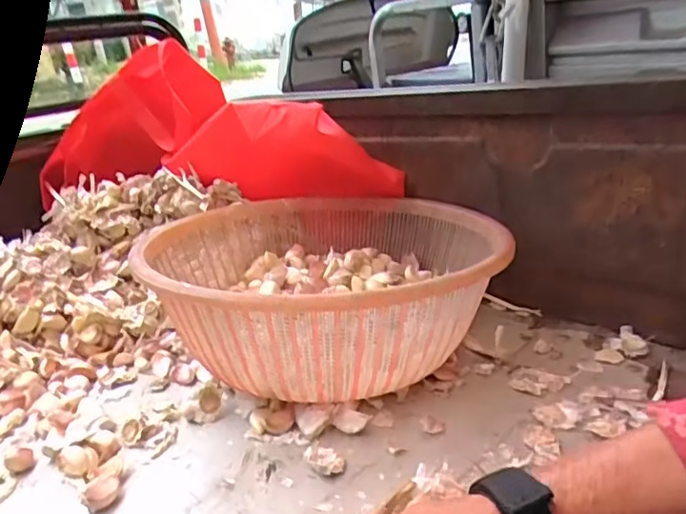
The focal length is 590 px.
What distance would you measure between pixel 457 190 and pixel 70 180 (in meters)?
0.588

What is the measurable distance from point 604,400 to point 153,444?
0.389 meters

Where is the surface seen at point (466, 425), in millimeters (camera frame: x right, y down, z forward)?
(103, 140, 489)

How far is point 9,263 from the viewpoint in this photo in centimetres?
74.5

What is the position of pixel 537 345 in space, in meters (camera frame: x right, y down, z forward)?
(0.196, 0.090, 0.591)

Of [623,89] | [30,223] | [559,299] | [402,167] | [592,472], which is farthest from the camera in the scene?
[30,223]

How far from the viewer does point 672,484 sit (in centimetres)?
25.4

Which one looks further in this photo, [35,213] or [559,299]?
[35,213]

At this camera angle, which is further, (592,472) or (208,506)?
(208,506)

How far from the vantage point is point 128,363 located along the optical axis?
2.266 ft

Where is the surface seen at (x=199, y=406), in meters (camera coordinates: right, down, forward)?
(-0.132, 0.139, 0.543)

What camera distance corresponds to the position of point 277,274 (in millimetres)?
645

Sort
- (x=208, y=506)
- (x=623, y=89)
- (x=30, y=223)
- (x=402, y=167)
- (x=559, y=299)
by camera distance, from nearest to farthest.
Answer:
(x=208, y=506), (x=623, y=89), (x=559, y=299), (x=402, y=167), (x=30, y=223)

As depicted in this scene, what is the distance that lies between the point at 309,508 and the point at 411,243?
0.383 meters

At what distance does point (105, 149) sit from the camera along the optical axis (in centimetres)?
92.4

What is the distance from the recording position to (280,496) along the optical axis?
0.437 metres

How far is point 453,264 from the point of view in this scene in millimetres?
673

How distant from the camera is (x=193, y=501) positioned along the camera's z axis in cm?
44.1

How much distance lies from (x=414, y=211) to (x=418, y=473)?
1.213ft

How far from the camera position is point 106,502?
1.485 feet

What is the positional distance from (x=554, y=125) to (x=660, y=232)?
0.458 feet

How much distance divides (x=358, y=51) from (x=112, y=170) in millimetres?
1713

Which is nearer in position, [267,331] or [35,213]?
[267,331]
